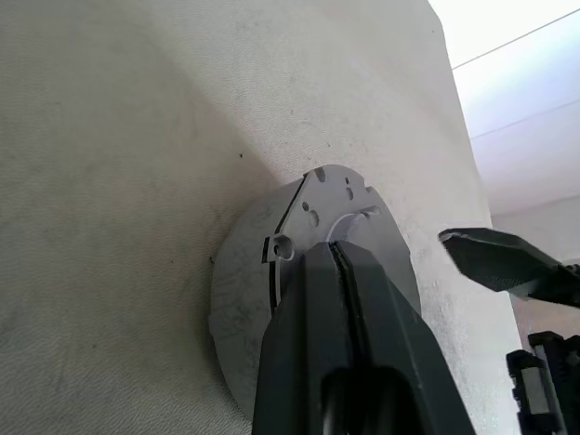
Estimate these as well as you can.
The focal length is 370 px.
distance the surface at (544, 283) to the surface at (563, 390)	1.7 inches
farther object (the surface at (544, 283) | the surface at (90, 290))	The surface at (544, 283)
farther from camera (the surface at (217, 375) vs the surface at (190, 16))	The surface at (190, 16)
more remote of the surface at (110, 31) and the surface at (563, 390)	The surface at (563, 390)
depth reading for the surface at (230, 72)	6.4 inches
